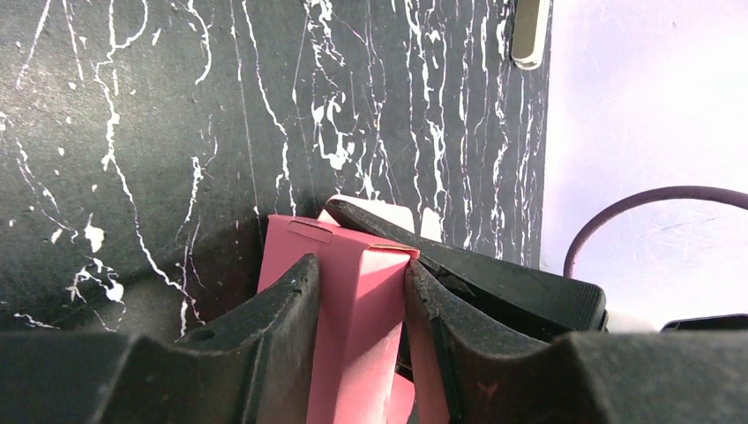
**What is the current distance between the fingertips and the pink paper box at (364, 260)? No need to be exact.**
roughly 2 cm

